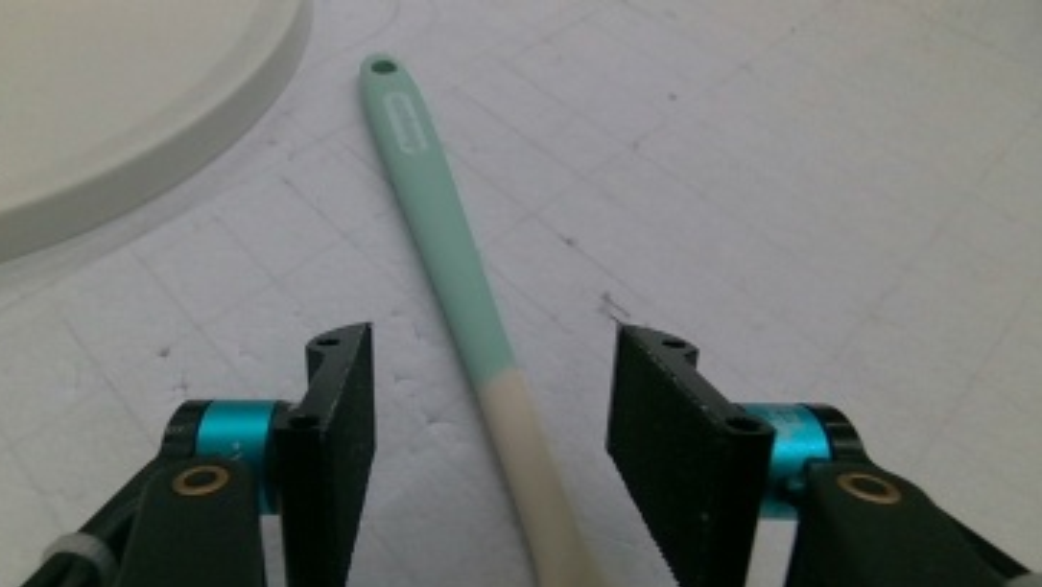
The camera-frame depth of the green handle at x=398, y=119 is 6.4 in.
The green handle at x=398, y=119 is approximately 0.5 in in width.
